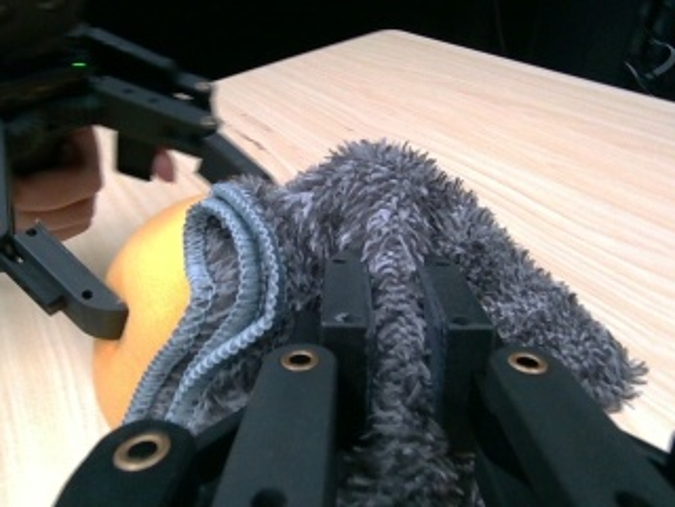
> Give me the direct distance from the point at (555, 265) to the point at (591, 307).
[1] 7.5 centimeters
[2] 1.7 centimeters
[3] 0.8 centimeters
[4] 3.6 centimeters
4
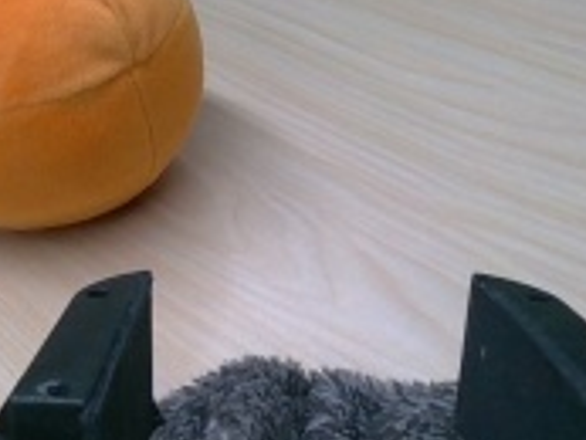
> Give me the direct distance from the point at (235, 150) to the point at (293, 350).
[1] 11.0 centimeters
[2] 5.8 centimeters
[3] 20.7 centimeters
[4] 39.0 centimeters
1
